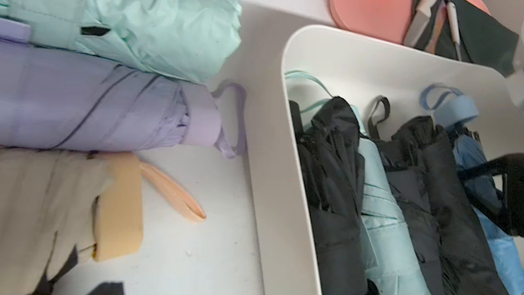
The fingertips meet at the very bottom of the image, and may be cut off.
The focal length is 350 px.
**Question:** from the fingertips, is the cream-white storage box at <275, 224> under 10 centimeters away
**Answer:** nope

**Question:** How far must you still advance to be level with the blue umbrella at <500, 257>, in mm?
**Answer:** 159 millimeters ahead.

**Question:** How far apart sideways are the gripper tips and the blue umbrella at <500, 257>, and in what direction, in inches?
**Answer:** Roughly 7.5 inches right.

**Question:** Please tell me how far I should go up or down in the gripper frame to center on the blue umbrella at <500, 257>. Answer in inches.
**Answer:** In the tool frame, the vertical correction needed to align with the blue umbrella at <500, 257> is 7.0 inches down.

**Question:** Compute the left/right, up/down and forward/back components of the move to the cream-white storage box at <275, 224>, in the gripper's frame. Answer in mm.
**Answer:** It's 11 millimeters left, 83 millimeters down and 104 millimeters forward in the gripper's frame.

